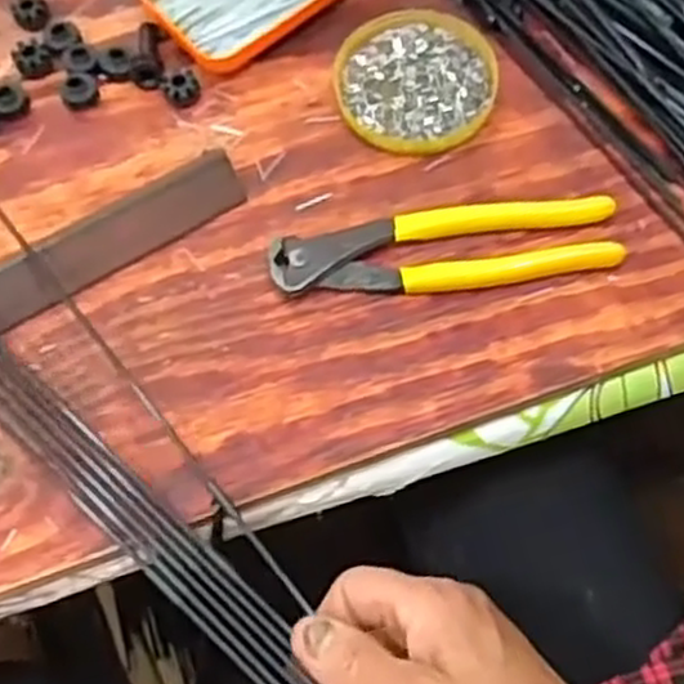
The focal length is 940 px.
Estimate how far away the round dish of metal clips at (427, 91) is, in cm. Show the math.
Opposite edges: (333, 82), (499, 82)
Real span across the view ≈ 8.6 cm
Span in pixels = 499 − 333 = 166 px
Depth = focal length × real span / span in pixels = 940 × 8.6 / 166 = 48.7 cm
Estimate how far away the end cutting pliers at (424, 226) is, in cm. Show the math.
Opposite edges: (268, 253), (612, 217)
Real span across the view ≈ 16.4 cm
Span in pixels = √((612 − 268)² + (253 − 217)²) = 346 px
Depth = focal length × real span / span in pixels = 940 × 16.4 / 346 = 44.6 cm
